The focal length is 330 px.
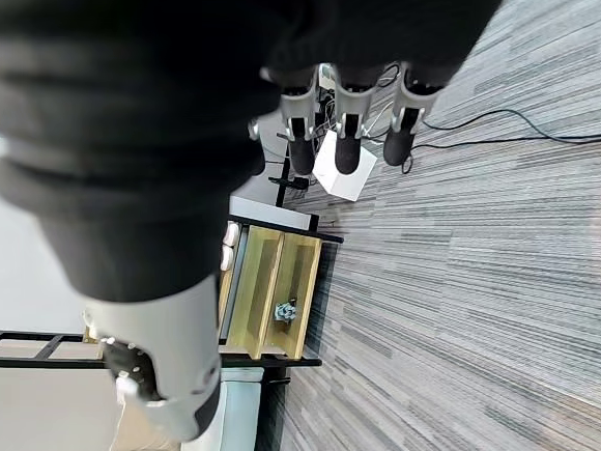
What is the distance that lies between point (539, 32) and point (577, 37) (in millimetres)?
104

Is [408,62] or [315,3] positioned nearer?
[315,3]

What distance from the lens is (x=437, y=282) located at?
90.7 centimetres

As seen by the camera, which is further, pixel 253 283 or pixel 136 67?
pixel 253 283

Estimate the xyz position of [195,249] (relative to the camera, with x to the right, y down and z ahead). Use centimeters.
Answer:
(-2.1, 0.5, 6.4)

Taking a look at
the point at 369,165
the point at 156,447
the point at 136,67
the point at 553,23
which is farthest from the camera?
the point at 156,447

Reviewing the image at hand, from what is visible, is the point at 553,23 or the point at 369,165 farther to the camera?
the point at 369,165

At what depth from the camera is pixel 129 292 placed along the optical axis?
0.061 m

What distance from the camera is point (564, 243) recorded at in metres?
0.652

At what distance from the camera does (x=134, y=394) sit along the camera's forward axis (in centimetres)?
7.6

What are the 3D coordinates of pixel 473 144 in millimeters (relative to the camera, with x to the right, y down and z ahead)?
(462, -216, 898)

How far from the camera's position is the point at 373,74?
12.2 cm

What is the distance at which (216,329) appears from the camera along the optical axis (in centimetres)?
8.2

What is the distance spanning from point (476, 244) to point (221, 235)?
88.3cm

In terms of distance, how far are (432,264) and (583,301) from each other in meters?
0.362

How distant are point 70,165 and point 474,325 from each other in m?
0.896

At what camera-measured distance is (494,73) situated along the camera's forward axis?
2.911 ft

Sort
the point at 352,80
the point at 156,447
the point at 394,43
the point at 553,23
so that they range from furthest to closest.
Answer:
the point at 156,447
the point at 553,23
the point at 352,80
the point at 394,43

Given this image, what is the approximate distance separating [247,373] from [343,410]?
53.2 centimetres

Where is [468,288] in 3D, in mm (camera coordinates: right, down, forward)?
(416, 157, 818)

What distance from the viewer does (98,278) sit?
0.059m

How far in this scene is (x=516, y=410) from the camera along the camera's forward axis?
2.154ft

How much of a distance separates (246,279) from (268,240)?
21.3 centimetres
